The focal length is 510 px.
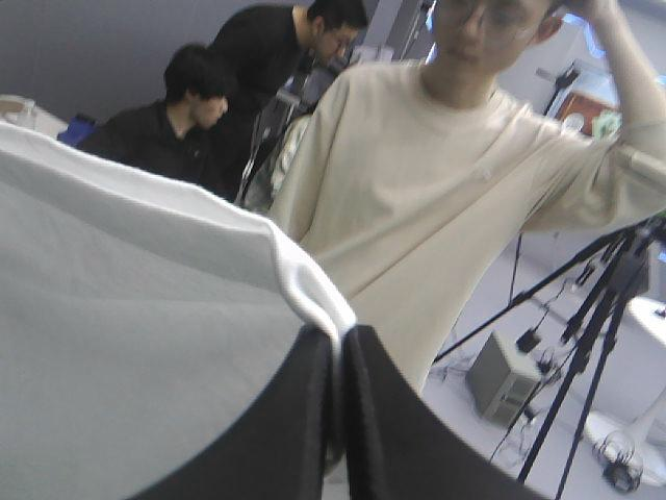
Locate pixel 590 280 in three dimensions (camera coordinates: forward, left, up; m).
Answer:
(1.609, -0.803, -0.170)

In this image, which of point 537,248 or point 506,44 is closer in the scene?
point 506,44

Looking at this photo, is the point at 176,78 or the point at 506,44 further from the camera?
the point at 176,78

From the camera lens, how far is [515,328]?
2.867 metres

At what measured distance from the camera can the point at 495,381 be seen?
2490mm

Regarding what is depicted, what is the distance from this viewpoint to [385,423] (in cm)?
7.8

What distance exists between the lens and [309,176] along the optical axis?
0.888 meters

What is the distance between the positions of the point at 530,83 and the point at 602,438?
2661 mm

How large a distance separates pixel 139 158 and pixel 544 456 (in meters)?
2.217

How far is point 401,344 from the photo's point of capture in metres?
0.886

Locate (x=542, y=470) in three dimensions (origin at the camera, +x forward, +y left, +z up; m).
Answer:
(2.343, -0.952, -1.103)

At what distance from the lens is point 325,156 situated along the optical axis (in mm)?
869

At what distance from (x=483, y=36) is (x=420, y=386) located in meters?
0.608

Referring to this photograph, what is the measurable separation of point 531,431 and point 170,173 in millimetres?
2122

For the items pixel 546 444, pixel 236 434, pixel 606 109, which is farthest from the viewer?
pixel 606 109

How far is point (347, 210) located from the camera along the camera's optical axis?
85.4cm

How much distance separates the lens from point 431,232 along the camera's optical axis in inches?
32.68

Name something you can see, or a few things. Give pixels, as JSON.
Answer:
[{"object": "sheet", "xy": [126, 345]}]
